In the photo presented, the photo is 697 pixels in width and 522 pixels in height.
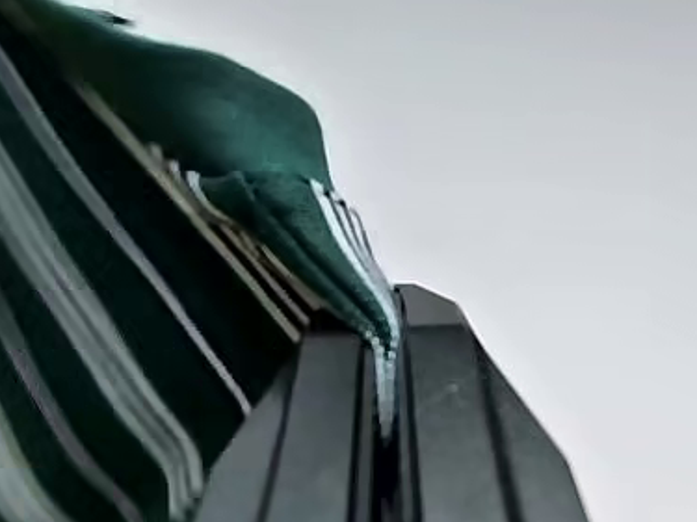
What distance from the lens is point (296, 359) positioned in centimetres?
7.2

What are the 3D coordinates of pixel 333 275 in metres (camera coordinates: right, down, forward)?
(-0.002, 0.002, 0.078)

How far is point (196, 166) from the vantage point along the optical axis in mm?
92

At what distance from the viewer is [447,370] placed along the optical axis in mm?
69

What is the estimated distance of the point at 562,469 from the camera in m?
0.061

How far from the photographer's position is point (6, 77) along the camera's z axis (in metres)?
0.133

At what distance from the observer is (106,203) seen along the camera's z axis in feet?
0.402

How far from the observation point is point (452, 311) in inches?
3.02

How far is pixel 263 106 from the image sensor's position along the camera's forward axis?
3.80 inches

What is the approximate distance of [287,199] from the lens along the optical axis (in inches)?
3.25
